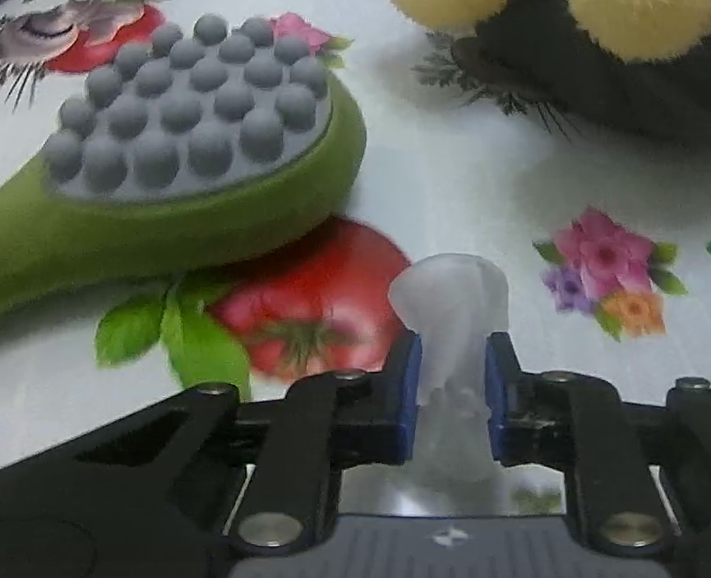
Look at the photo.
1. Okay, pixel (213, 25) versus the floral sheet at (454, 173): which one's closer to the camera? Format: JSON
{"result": "pixel (213, 25)"}
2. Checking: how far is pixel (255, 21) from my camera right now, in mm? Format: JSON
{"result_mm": 206}
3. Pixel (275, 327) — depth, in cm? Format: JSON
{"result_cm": 19.0}
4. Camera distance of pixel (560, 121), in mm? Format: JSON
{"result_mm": 261}
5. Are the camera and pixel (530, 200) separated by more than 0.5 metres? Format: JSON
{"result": false}
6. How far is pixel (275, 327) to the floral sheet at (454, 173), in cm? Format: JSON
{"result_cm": 9.7}
